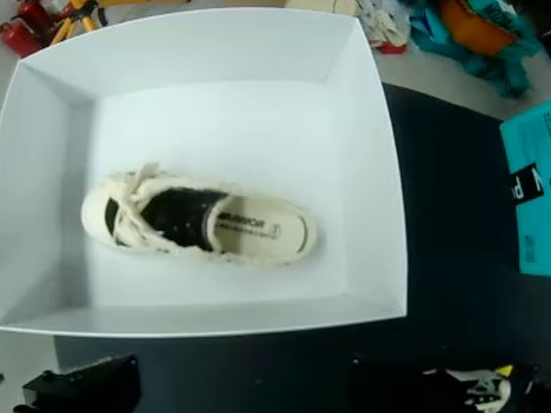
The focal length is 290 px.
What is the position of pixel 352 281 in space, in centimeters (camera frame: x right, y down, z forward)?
(9.2, 8.5, 32.8)

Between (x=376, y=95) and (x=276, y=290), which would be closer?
(x=376, y=95)

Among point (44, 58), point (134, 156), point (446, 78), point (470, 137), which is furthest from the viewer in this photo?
point (446, 78)

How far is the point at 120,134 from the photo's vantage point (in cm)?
34.3

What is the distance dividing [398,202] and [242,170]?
0.193 m

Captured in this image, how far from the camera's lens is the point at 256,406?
1.005ft

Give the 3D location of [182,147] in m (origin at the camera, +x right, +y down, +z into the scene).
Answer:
(-0.113, -0.077, 0.349)

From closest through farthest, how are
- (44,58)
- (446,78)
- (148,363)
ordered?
(44,58) → (148,363) → (446,78)

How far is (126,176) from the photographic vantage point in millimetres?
276

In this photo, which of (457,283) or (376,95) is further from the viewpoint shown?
(457,283)

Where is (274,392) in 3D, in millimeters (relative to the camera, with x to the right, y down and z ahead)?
(3, 231, 313)

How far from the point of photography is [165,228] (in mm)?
268

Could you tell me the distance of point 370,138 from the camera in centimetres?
27.1

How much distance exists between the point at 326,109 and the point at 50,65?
0.357 metres

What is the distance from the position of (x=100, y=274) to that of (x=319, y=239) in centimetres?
27.8

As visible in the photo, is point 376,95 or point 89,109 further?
point 89,109

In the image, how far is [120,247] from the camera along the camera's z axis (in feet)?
0.942

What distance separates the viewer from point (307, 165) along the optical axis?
36.4 cm

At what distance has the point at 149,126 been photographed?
34.9cm

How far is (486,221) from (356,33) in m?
0.355

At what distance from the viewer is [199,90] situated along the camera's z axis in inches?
14.37

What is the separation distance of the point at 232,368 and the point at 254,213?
0.189 m

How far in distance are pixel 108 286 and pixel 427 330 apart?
44.0 cm
